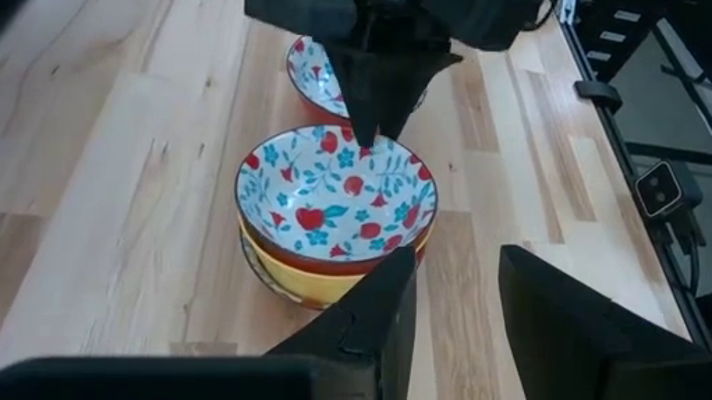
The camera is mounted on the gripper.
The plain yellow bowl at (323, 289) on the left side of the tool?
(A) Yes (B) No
A
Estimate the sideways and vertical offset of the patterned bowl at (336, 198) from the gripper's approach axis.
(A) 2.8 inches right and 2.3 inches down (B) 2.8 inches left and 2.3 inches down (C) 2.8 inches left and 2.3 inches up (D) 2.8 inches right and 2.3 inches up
B
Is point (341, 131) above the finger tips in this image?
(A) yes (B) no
A
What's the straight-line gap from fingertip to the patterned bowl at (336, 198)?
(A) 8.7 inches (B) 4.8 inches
A
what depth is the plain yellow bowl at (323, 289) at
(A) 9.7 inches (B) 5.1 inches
A
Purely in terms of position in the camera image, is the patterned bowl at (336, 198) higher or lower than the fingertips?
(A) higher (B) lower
A
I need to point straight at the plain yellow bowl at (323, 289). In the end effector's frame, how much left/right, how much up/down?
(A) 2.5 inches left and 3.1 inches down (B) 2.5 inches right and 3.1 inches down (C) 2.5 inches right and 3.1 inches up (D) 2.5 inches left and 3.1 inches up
A
